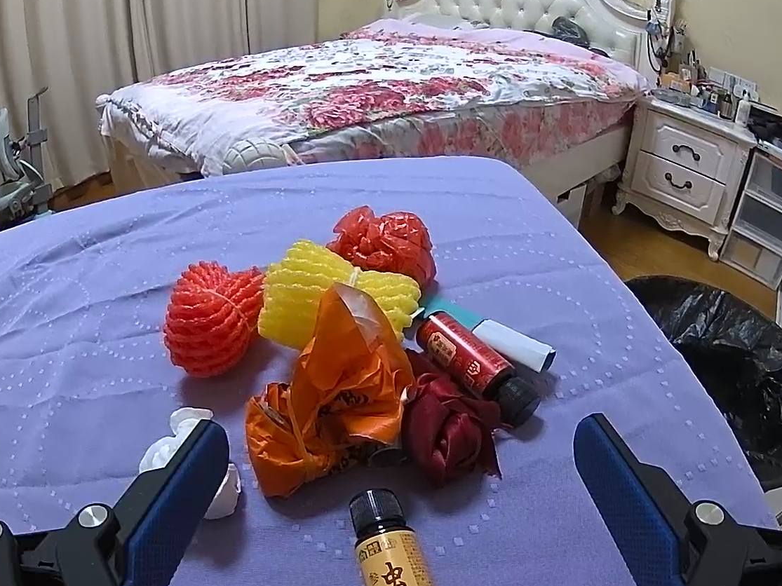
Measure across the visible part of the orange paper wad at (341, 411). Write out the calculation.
True span ≈ 4.4 cm
Endpoints: (291, 377), (388, 444)
Span in the image = √((388 − 291)² + (444 − 377)²) = 118 px
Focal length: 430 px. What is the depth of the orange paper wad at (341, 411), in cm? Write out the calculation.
Distance = focal length × true span / span in the image = 430 × 4.4 / 118 = 16.0 cm
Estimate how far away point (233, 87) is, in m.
0.91
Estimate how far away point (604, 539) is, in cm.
14.6
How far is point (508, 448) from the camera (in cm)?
18.5
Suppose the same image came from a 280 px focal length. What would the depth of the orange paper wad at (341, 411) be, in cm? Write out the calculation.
Distance = focal length × true span / span in the image = 280 × 4.4 / 118 = 10.4 cm
